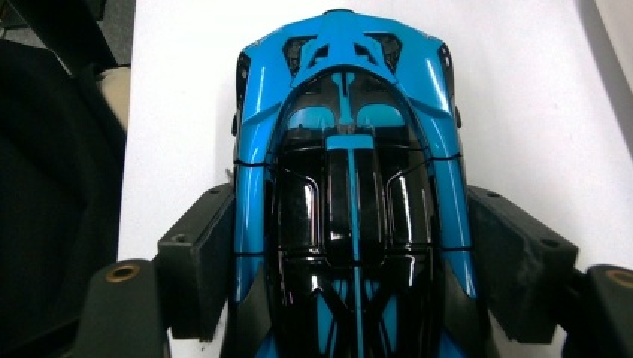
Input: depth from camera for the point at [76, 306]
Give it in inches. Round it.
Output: 6
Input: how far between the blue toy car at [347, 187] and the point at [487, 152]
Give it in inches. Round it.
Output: 3
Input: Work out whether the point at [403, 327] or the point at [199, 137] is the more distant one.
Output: point at [199, 137]
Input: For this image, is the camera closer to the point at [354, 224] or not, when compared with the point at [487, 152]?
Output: Yes
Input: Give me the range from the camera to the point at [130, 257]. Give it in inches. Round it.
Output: 4
